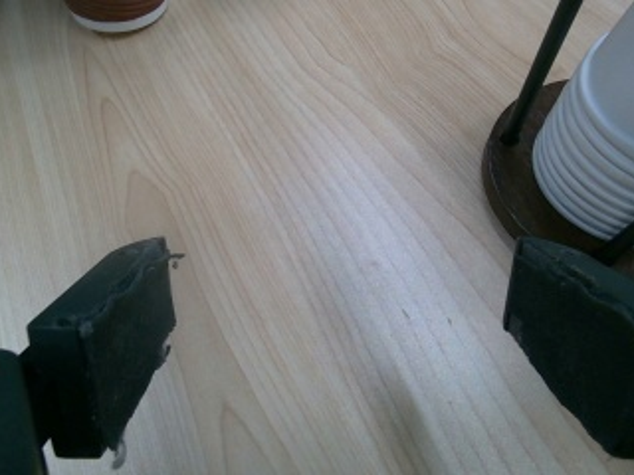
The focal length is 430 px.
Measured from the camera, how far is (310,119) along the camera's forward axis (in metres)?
0.226

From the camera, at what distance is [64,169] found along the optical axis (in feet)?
0.728

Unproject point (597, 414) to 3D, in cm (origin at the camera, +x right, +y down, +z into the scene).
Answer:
(4.4, 2.8, 6.8)

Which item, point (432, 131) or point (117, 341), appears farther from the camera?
point (432, 131)

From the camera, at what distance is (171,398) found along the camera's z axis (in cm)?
16.7

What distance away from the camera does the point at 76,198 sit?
21.3 centimetres

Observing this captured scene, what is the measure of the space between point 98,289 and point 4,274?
0.166 m

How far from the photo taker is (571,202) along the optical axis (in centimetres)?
17.1

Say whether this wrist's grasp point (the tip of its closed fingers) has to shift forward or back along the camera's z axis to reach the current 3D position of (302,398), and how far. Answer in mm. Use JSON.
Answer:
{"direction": "forward", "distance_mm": 52}

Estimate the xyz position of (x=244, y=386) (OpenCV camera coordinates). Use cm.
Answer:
(-2.8, 5.8, 16.7)

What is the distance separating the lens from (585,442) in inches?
6.00

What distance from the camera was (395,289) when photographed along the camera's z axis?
182mm

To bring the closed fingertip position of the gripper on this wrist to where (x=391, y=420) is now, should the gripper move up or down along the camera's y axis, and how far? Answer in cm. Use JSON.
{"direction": "down", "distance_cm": 6.1}

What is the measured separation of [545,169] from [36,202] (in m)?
0.239

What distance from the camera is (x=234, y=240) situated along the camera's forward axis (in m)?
0.197

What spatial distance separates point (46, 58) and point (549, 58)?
27.8 cm

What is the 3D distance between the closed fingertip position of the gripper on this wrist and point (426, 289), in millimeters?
81

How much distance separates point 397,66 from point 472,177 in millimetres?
81

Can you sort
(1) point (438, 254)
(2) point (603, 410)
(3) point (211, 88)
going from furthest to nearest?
(3) point (211, 88) > (1) point (438, 254) > (2) point (603, 410)

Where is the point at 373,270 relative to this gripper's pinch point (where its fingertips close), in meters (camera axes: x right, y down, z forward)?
(0.019, 0.008, 0.074)

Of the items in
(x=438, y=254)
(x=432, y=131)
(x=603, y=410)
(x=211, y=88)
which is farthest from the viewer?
(x=211, y=88)

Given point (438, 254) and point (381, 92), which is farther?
point (381, 92)

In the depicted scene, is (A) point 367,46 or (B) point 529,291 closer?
(B) point 529,291

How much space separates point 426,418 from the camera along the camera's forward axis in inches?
6.24

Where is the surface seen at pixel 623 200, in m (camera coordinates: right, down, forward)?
(0.106, -0.013, 0.152)

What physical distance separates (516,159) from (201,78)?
17.3 centimetres

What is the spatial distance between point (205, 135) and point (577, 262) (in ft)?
0.626
